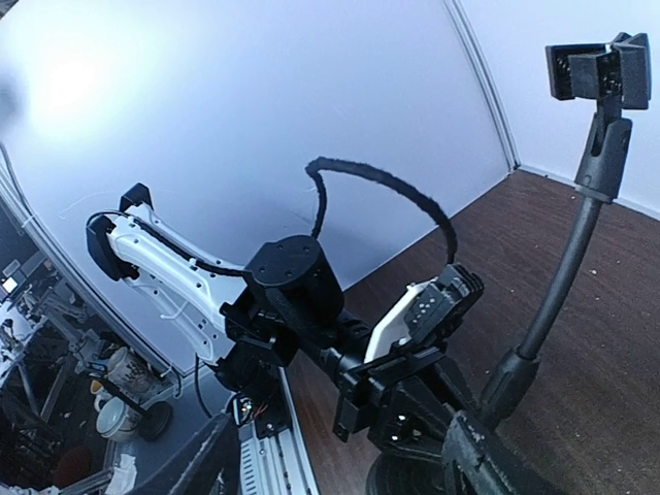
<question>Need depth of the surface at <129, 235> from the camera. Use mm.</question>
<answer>343 mm.</answer>
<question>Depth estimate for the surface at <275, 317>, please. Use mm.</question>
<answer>298 mm.</answer>
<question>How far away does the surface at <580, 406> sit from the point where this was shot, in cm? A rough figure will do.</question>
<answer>32 cm.</answer>
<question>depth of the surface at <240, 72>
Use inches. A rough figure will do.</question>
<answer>23 in.</answer>
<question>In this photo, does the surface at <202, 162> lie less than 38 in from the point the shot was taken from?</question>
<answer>Yes.</answer>
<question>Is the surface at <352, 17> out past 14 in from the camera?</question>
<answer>Yes.</answer>
